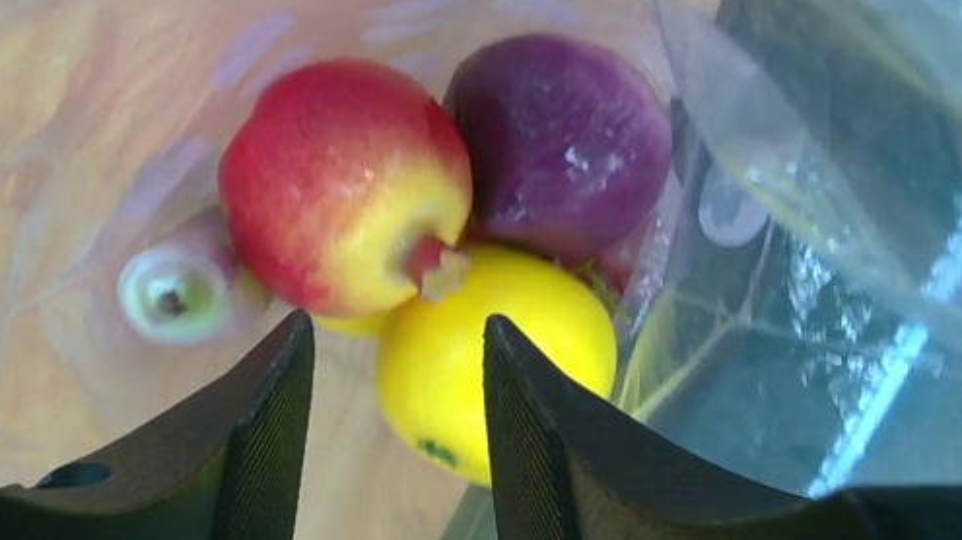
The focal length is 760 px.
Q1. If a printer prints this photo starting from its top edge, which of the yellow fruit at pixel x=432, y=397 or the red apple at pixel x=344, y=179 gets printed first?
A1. the red apple

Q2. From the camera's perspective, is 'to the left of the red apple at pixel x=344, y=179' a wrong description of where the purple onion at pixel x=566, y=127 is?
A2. yes

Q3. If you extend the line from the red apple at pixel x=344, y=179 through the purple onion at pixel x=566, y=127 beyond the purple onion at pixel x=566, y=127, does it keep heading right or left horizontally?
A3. right

